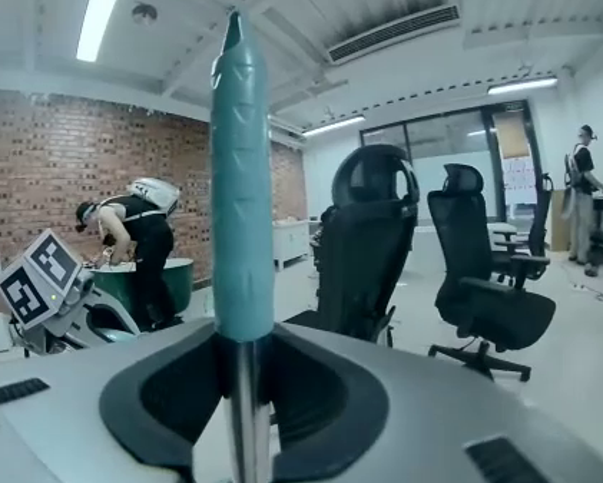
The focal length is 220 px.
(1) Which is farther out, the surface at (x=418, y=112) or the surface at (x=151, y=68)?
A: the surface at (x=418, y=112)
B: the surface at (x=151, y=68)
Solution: A
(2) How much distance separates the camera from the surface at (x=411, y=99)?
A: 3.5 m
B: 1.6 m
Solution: A
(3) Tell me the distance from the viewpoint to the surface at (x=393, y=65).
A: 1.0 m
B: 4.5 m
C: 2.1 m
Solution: C
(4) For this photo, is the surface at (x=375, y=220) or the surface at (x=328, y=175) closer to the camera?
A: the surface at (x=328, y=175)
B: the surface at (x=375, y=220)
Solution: B
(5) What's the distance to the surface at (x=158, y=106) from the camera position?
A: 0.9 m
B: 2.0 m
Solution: B
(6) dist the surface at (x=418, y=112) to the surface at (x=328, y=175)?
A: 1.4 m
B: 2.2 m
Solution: B
